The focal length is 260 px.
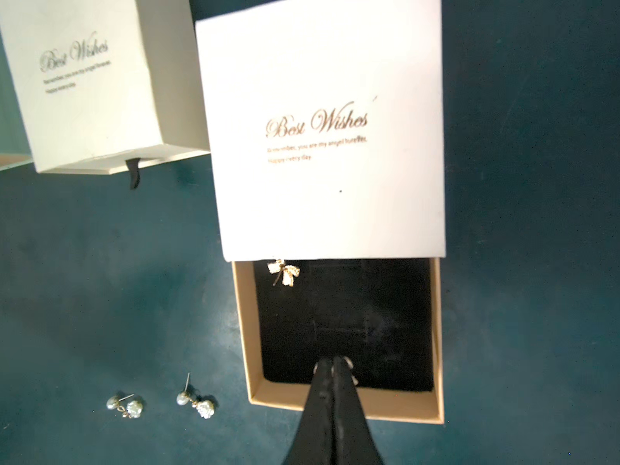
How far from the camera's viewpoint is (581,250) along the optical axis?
11.6 cm

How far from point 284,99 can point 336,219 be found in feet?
0.164

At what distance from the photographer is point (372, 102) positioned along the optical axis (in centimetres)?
9.7

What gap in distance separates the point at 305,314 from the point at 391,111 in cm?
9.4

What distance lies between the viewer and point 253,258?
11.8 cm

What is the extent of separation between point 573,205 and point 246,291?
0.158 m

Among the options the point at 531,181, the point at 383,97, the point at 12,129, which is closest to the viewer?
the point at 383,97

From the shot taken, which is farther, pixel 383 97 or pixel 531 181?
pixel 531 181

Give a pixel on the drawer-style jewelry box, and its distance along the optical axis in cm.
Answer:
(322,141), 10.4 cm

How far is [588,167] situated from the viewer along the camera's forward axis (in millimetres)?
111

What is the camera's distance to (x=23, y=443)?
0.248 meters

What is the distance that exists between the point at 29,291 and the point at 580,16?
0.381m

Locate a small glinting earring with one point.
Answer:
(348, 360)

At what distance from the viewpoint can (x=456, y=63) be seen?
118 mm

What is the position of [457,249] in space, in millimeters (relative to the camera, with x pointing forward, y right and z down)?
(129, 75, 8)

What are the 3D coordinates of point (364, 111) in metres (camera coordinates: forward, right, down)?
(0.098, 0.021, -0.043)

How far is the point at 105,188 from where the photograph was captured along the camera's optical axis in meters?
0.184

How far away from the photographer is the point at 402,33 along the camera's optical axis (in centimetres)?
9.2
